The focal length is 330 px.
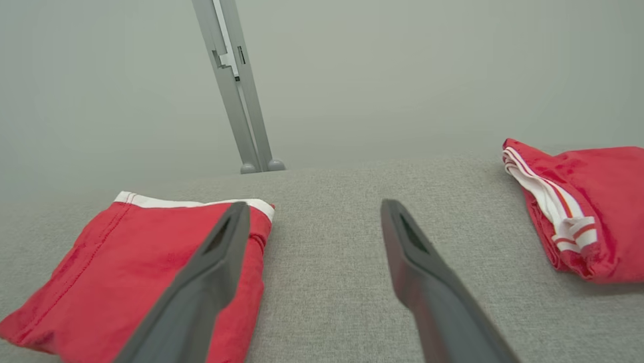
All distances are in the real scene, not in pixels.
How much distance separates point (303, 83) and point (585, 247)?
0.576m

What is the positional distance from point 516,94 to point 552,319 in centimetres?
59.5

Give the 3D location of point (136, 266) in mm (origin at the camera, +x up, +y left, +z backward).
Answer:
(-64, 139, -238)

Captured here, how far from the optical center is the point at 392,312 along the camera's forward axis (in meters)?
0.230

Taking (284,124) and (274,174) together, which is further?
(284,124)

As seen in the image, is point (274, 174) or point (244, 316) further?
point (274, 174)

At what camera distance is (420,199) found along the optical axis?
344 millimetres

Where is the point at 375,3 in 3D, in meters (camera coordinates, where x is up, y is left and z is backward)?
(0.326, -0.099, -0.614)

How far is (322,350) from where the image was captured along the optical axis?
0.697 ft

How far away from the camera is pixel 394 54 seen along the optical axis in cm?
65.7

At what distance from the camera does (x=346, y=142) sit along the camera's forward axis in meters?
0.758

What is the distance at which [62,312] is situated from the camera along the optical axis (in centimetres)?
20.2

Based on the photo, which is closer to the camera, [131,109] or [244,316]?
[244,316]

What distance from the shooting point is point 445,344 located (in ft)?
0.218

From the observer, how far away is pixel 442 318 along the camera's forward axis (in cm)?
7.1

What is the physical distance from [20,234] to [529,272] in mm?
564

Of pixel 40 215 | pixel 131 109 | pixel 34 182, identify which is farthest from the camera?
pixel 34 182

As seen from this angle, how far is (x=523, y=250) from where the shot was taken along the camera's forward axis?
26.5 centimetres

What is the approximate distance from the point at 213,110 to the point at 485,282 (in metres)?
0.654

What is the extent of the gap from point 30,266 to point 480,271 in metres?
0.441

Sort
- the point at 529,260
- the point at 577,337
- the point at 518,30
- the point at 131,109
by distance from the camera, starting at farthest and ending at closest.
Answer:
the point at 131,109 > the point at 518,30 > the point at 529,260 > the point at 577,337

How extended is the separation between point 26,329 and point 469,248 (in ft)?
1.056

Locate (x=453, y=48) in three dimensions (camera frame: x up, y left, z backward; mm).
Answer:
(253, -252, -648)
